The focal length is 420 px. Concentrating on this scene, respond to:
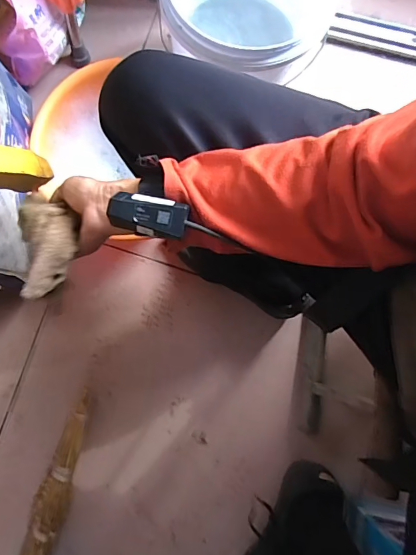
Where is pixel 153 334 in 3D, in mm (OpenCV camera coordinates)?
(-101, 98, 776)

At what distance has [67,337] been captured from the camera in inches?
30.18

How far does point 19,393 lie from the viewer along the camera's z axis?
2.474 feet

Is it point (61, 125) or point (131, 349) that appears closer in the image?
point (61, 125)

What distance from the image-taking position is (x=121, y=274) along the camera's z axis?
0.776 m

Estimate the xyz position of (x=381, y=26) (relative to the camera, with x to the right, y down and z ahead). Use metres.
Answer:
(0.354, -0.517, 0.846)

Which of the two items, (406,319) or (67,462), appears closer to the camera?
(406,319)

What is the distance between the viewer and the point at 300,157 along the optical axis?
0.346 meters

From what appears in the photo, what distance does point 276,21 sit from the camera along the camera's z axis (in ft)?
2.503

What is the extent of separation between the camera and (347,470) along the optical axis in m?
0.757

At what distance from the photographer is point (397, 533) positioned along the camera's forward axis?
0.677m

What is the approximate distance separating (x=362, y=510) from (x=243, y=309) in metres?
0.344

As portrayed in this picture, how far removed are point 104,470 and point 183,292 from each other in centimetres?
32.4

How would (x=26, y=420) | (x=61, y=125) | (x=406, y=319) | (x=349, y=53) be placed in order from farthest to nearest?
1. (x=349, y=53)
2. (x=26, y=420)
3. (x=61, y=125)
4. (x=406, y=319)

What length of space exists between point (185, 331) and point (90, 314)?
17.4 centimetres

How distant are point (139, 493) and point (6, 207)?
1.686 ft

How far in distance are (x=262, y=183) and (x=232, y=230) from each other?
0.153ft

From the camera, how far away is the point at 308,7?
78.1cm

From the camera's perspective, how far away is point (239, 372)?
776 millimetres

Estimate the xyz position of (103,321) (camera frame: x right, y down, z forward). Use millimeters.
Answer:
(-193, 77, 771)

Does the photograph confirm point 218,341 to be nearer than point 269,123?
No

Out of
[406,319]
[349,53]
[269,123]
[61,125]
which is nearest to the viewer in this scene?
[406,319]

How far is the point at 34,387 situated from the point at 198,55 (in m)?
0.628
